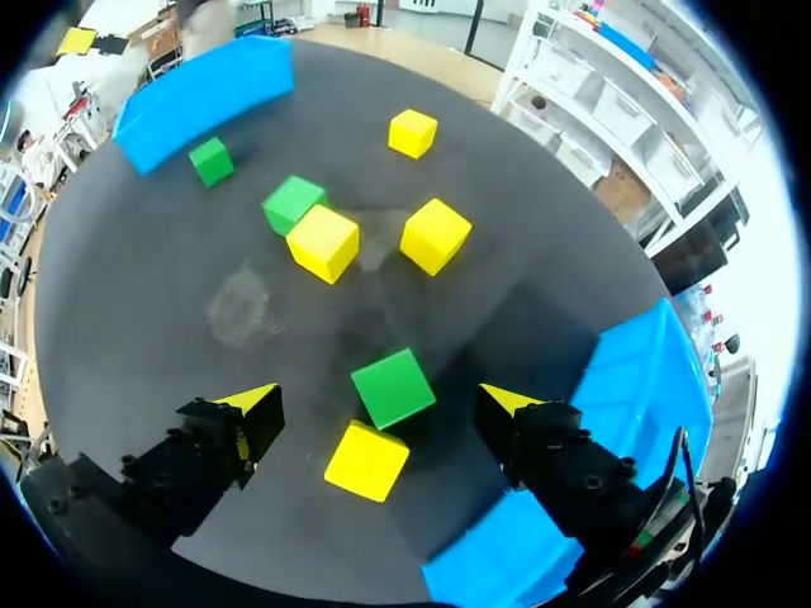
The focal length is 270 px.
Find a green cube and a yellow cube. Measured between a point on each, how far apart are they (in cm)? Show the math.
Green cube: at (394, 389), depth ≈ 11.3 cm
Yellow cube: at (365, 460), depth ≈ 9.9 cm
Difference in the image plane ≈ 3.2 cm
Depth difference = 11.3 - 9.9 = 1.4 cm
Straight-line distance = sqrt(difference in the image plane^2 + depth difference^2) = sqrt(3.2^2 + 1.4^2) = 3.5 cm
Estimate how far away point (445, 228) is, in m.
0.147
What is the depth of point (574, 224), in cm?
19.9
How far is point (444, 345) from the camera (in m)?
0.152
